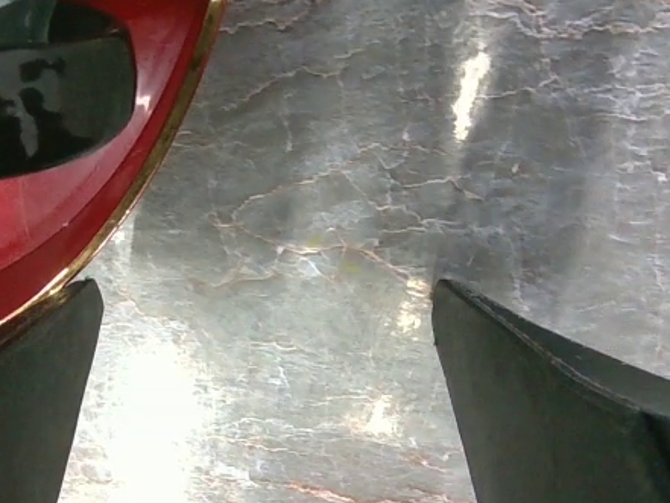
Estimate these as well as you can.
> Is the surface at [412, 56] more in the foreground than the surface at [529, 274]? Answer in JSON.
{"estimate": true}
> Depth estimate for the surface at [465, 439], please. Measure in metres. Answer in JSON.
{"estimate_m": 0.133}
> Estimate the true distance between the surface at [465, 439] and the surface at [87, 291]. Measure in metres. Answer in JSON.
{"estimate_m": 0.092}
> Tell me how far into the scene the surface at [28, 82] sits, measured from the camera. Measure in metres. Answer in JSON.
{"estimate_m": 0.064}
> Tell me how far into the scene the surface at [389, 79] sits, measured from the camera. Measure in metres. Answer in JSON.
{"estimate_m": 0.133}
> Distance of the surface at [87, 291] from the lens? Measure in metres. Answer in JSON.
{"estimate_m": 0.138}
